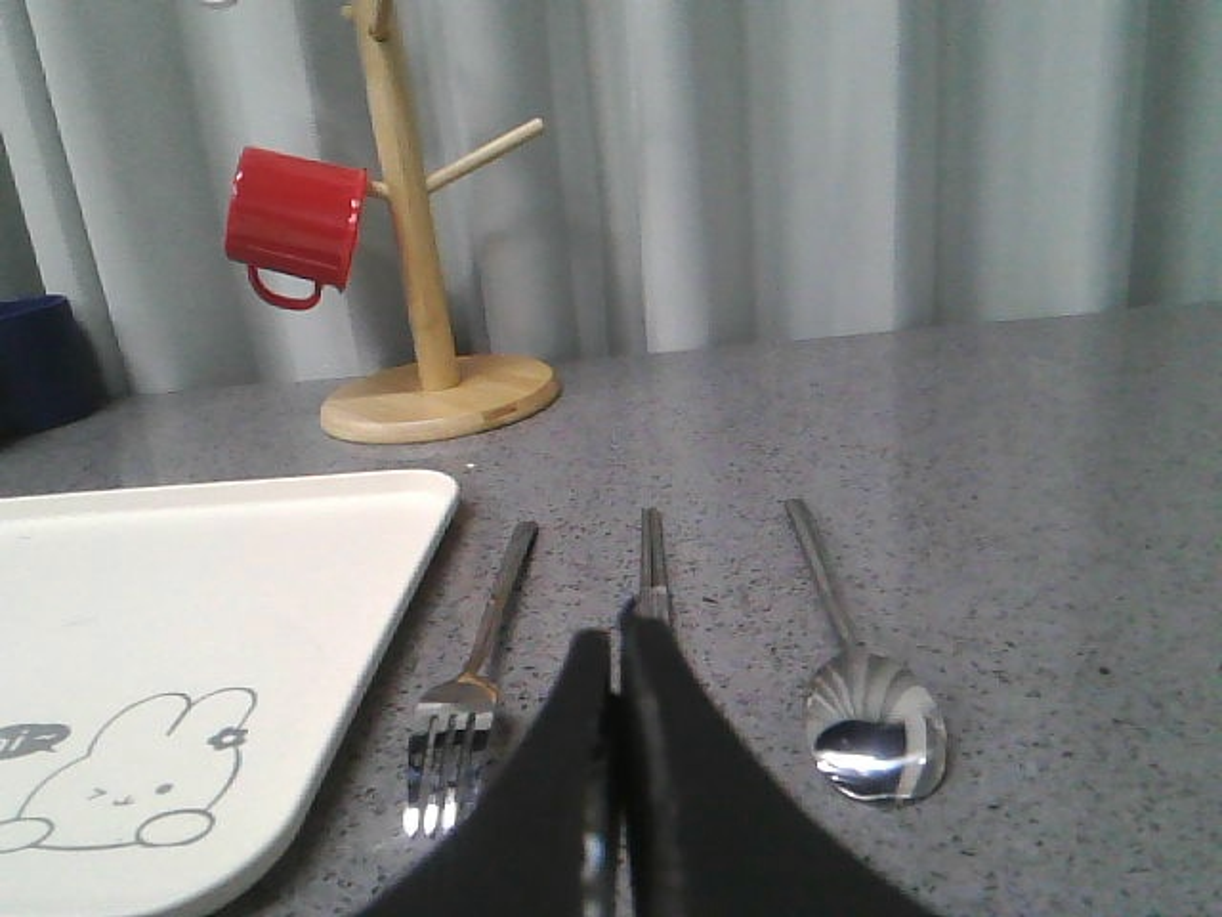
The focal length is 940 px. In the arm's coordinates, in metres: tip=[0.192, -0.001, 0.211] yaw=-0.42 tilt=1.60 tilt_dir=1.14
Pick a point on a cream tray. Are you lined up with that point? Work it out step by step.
Cream tray: at (174, 633)
Where the gripper would land if it went straight down: below the image
Offset right in the image ≈ -0.177 m
Offset up in the image ≈ 0.211 m
Image right, in the arm's axes = (cos(yaw), sin(yaw)) = (cos(-0.42), sin(-0.42)) = (0.913, -0.408)
Image up, in the arm's axes = (-sin(yaw), cos(yaw)) = (0.408, 0.913)
Move = offset right × image right + offset up × image up = -0.177 × (0.913, -0.408) + 0.211 × (0.408, 0.913) = (-0.076, 0.265) m
Goal = tip + move = (0.192, -0.001) + (-0.076, 0.265) = (0.116, 0.264) m
Length of the move = √((-0.076)² + 0.265²) = 0.276 m
Lined up (within 0.02 m)? 0.276 ≥ 0.02, so no
